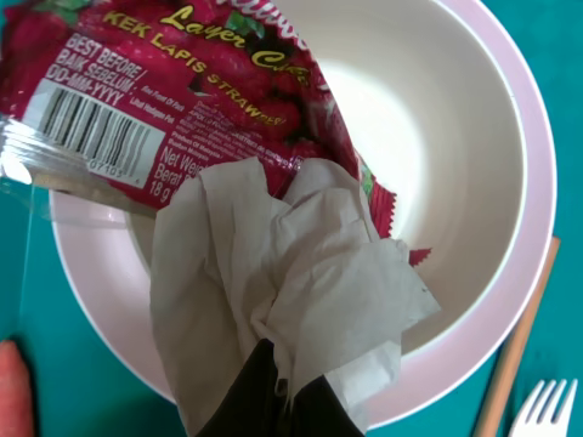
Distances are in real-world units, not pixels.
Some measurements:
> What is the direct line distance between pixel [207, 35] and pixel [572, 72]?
16.4 cm
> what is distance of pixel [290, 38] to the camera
9.3 cm
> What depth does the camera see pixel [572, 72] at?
17.1 cm
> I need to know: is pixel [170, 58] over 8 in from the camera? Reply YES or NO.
NO
